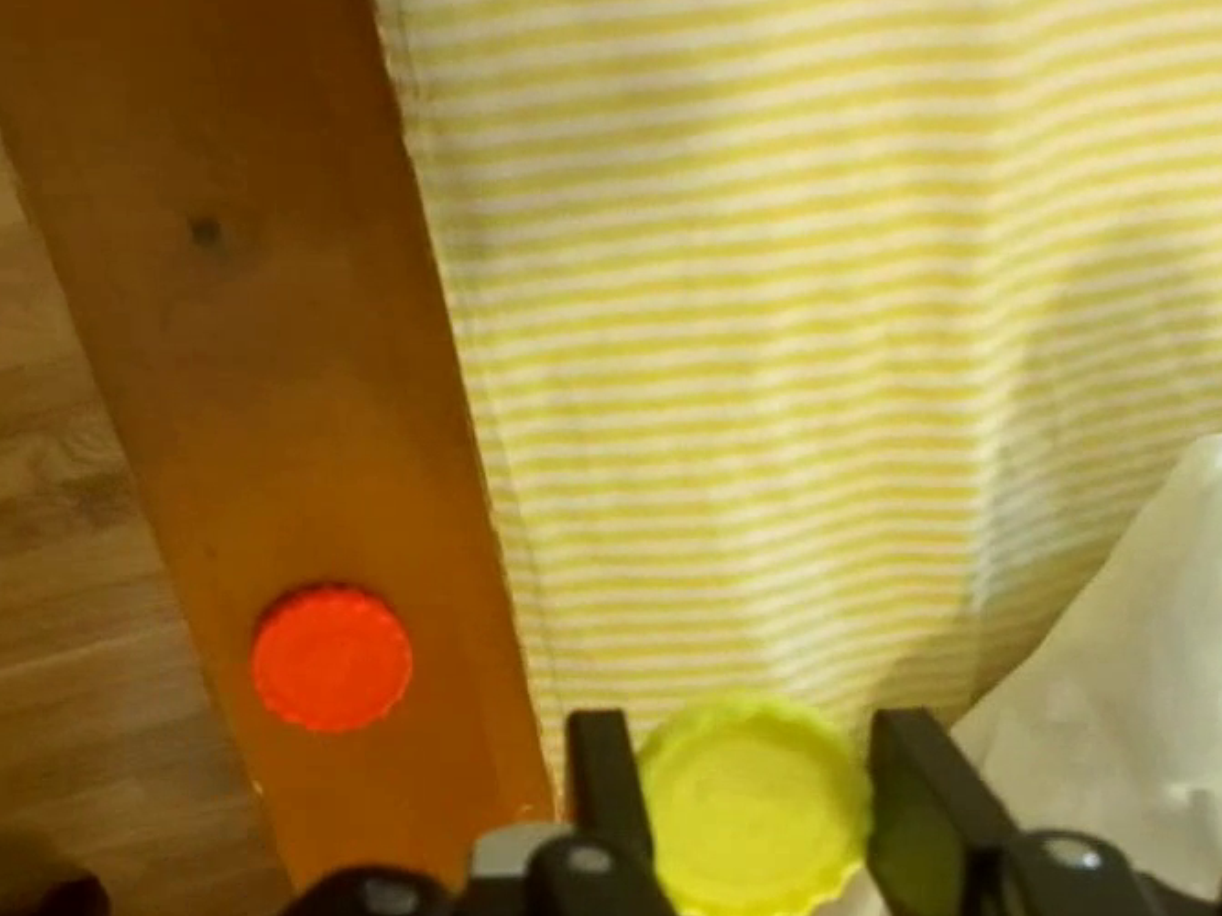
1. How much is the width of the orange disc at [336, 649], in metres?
0.032 m
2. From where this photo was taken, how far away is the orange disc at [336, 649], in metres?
0.271 m
